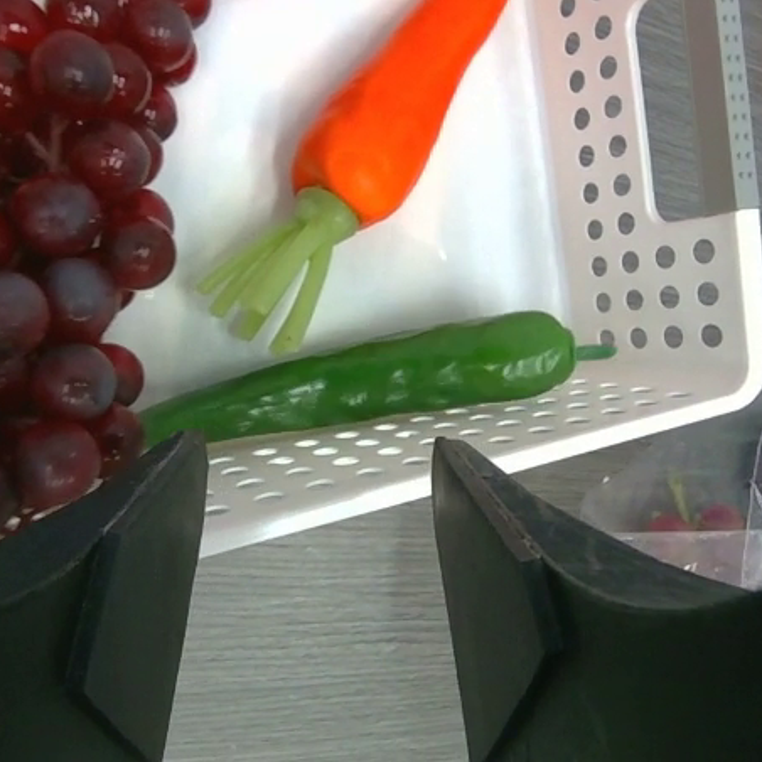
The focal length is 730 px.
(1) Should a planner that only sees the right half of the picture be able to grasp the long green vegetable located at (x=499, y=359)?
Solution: yes
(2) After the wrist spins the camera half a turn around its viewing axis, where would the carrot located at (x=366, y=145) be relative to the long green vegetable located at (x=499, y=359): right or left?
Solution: right
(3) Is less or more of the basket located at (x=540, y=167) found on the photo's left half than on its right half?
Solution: less
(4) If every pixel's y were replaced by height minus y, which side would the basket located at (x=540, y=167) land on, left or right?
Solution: right
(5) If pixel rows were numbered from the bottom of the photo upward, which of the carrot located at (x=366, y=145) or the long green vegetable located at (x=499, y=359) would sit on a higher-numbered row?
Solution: the carrot
